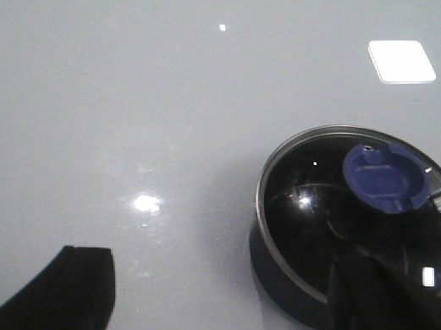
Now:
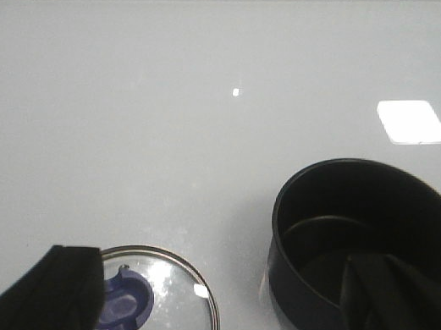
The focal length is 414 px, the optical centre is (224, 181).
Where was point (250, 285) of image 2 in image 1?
[230, 259]
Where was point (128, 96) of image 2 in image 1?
[99, 42]
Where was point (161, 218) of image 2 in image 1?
[136, 186]
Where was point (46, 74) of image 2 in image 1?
[5, 15]
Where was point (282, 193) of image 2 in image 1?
[266, 169]
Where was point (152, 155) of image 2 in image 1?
[127, 113]
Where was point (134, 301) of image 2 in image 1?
hidden
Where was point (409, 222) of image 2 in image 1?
hidden
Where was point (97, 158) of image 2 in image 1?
[66, 116]
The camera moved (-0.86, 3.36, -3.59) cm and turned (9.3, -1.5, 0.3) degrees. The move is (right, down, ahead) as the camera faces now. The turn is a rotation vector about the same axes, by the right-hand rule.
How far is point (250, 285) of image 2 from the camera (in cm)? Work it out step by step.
Match in image 1: (230, 259)
Lens distortion: small
Without the rotation = (230, 259) rotated by (-9.3, 1.5, -0.3) degrees = (242, 331)
Disparity in y = 331 - 285 = 46 px
Pixels from centre = 331 - 181 = 150 px
Depth = (focal length × move down - pixels from centre × move ahead) / disparity = (414 × 3.36 - 150 × (-3.59)) / 46 = (1391.04 - (-538.5)) / 46 = 1929.54 / 46 = 41.9 cm
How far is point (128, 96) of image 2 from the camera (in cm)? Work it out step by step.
Match in image 1: (99, 42)
Lens distortion: small
Without the rotation = (99, 42) rotated by (-9.3, 1.5, -0.3) degrees = (115, 115)
Disparity in y = 115 - 96 = 19 px
Pixels from centre = 115 - 181 = -66 px
Depth = (focal length × move down - pixels from centre × move ahead) / disparity = (414 × 3.36 - (-66) × (-3.59)) / 19 = (1391.04 - 236.94) / 19 = 1154.1 / 19 = 60.7 cm
